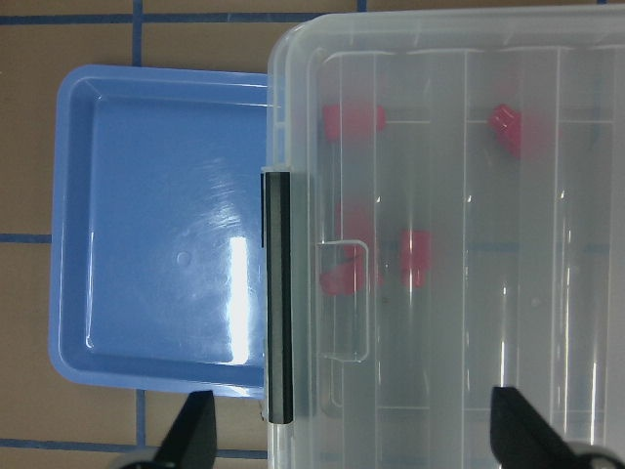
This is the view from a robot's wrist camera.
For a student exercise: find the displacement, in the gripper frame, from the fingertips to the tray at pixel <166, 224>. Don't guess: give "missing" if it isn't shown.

17.6 centimeters to the left, 3.3 centimeters up and 33.5 centimeters forward, gripper frame.

